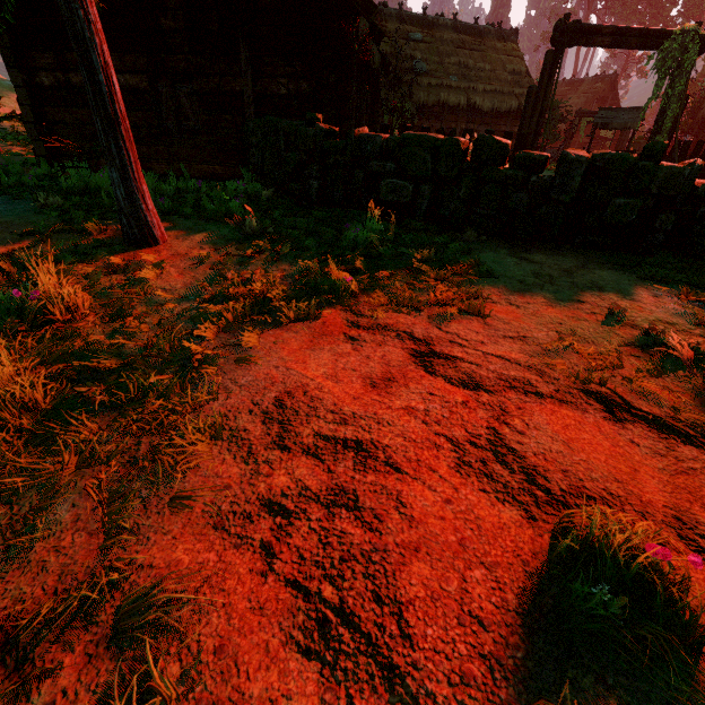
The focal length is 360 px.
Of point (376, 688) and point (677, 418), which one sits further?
point (677, 418)

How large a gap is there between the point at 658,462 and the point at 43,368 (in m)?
3.24

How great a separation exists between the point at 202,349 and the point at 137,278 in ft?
5.88

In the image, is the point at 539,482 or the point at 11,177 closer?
the point at 539,482

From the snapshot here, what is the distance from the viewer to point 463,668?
97 cm

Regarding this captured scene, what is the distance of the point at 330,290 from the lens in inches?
129

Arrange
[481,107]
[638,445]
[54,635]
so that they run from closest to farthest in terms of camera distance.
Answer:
[54,635] → [638,445] → [481,107]

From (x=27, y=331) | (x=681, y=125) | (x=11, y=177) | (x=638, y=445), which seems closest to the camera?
(x=638, y=445)

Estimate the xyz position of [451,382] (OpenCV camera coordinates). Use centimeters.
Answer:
(59, 18, 214)

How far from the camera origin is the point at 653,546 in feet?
3.73

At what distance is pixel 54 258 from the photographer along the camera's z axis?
11.9 feet

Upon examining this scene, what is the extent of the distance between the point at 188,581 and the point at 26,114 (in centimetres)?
1283

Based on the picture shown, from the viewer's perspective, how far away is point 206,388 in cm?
193

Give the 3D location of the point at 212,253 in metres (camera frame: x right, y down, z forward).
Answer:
(-1.54, -1.09, 4.00)

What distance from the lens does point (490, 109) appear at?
908 inches

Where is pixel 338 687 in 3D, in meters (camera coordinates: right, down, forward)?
(-0.04, 0.87, 0.93)

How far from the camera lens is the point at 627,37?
8868 millimetres

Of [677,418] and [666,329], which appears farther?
[666,329]

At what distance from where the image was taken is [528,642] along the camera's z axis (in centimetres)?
103

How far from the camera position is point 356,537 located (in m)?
1.28

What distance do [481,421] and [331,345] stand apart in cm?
109

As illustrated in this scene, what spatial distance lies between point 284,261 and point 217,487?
287 centimetres

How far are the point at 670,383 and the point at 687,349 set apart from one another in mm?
513
